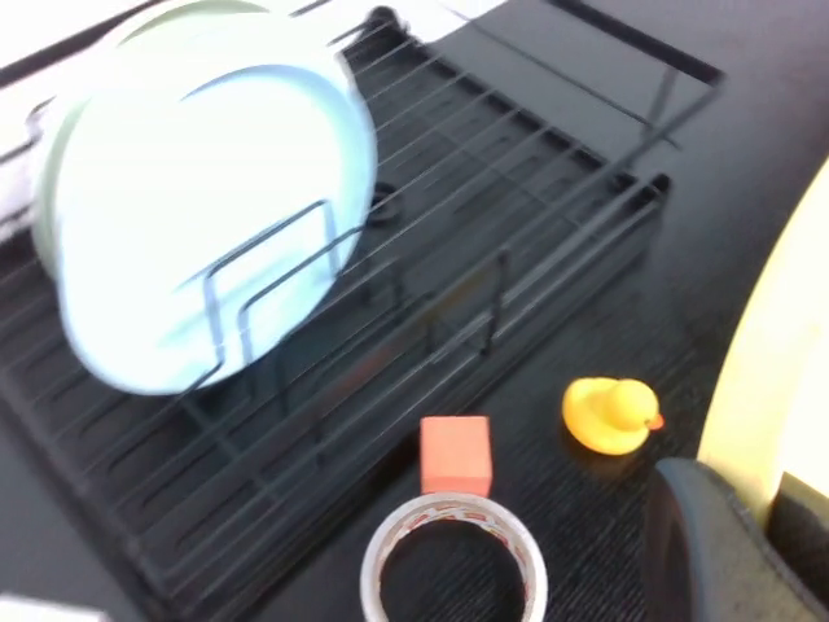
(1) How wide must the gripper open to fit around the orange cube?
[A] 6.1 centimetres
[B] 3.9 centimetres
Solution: [B]
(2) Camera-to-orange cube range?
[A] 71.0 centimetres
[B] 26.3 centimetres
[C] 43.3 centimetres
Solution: [C]
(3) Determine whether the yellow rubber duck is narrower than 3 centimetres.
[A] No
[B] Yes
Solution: [A]
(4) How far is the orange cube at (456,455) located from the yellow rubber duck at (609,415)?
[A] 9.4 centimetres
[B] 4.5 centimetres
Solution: [A]
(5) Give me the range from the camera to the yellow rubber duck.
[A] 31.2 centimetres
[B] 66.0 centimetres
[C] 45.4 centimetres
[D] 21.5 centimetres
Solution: [C]
